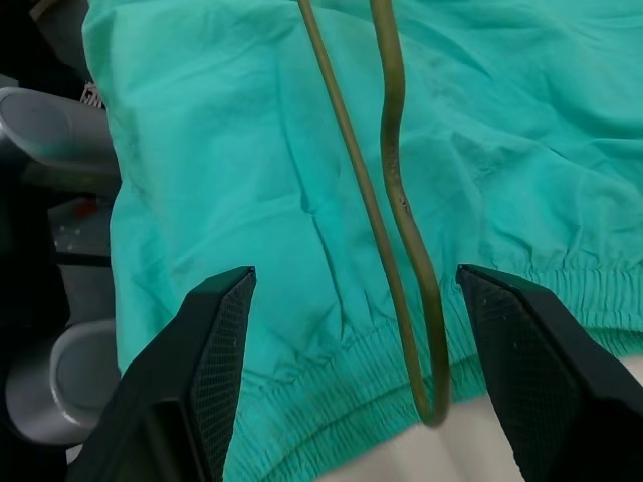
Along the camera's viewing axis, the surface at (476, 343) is 9.7cm out.
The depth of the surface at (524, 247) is 15.7cm.
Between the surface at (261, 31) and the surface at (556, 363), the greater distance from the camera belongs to the surface at (261, 31).
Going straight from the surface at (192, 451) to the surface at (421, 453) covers 12.9cm.
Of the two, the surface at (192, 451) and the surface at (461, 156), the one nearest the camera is the surface at (192, 451).
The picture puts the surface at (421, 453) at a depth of 16.0cm.
